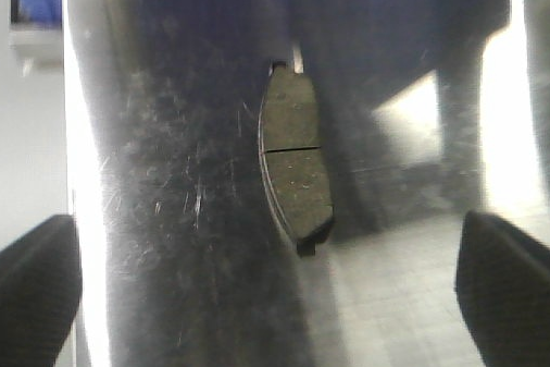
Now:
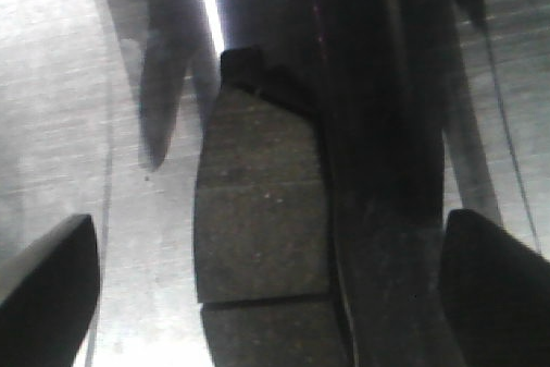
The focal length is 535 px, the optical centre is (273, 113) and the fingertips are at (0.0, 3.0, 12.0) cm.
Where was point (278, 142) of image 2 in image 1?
[298, 85]
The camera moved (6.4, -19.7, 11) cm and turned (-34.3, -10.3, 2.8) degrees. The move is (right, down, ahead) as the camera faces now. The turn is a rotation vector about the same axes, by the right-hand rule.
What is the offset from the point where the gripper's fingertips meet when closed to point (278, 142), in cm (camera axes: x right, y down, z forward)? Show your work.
Match in image 1: (298, 85)
Lens distortion: small
Corrected for the turn = (298, 85) rotated by (34.3, 10.3, -2.8) degrees = (408, -307)
Shift in y = -307 − 142 = -449 px
Pixels from centre = -307 − 113 = -420 px
Depth = (focal length × move down − pixels from centre × move ahead) ÷ shift = (535 × (-19.7) − (-420) × 11) ÷ (-449) = (-10539.5 − (-4620)) ÷ (-449) = -5919.5 ÷ (-449) = 13.2 cm
Right of the camera = (x − centre x) × depth ÷ focal length = (278 − 273) × 13.2 ÷ 535 = 0.1 cm
Down from the camera = (y − centre y) × depth ÷ focal length = (142 − 113) × 13.2 ÷ 535 = 0.7 cm
Offset = (right, down, depth) − fingertips = (0.1, 0.7, 13.2) − (0.0, 3.0, 12.0) = (0.1, -2.3, 1.2) cm
Between the fingers? no
